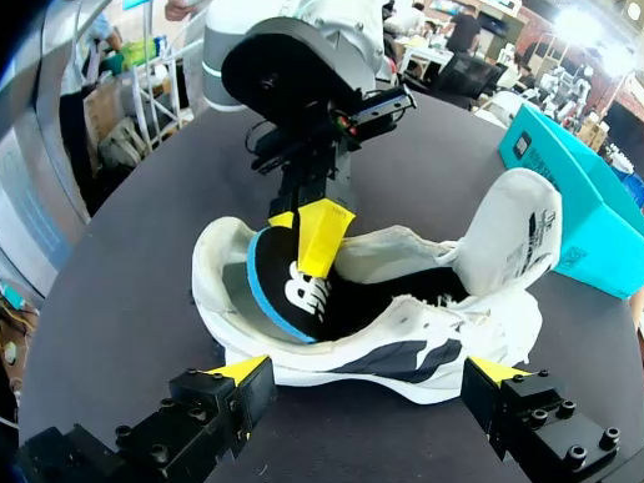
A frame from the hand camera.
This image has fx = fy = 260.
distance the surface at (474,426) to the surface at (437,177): 0.35 m
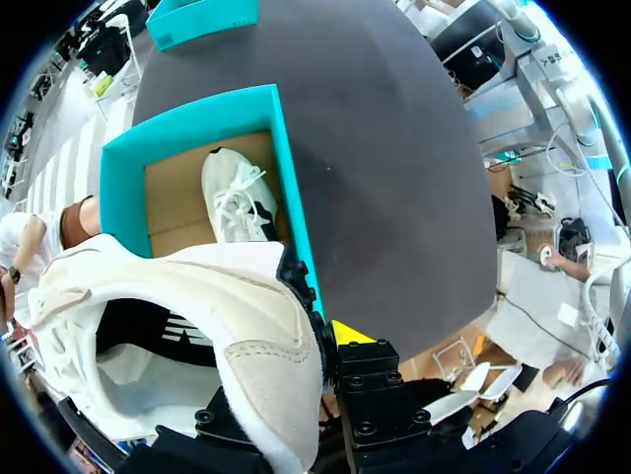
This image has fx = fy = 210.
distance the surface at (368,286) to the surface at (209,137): 0.43 m
